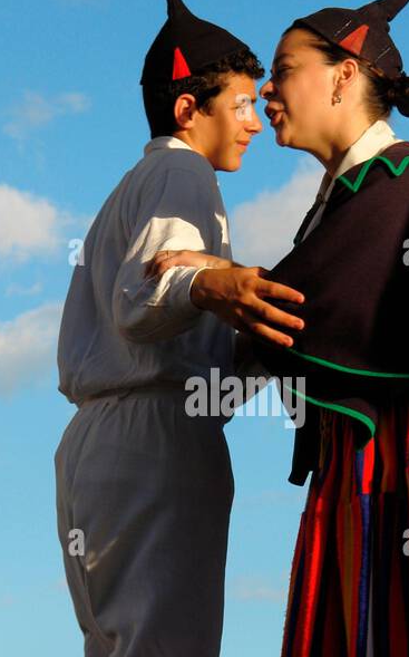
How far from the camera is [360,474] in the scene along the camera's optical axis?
3.54 meters

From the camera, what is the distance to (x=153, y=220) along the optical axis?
12.1ft

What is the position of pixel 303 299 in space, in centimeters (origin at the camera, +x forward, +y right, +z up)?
(345, 20, 6)

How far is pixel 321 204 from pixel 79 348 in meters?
0.63

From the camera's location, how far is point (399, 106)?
12.9ft

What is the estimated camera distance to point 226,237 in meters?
3.83

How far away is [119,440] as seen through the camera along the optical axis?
3.62 m

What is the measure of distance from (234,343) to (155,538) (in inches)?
19.9

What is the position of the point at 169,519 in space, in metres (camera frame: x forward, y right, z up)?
(3.55, -0.07, -0.40)

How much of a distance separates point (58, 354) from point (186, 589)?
0.71 metres

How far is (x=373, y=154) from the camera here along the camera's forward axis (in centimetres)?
376

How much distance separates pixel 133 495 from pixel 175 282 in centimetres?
46

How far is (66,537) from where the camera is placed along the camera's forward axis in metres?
3.75

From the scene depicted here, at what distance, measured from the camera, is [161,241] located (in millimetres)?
3658

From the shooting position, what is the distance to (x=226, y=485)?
3682mm

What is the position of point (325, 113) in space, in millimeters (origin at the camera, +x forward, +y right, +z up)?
(3886, 274, 483)

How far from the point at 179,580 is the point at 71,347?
67 cm

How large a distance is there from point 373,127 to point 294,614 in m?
1.11
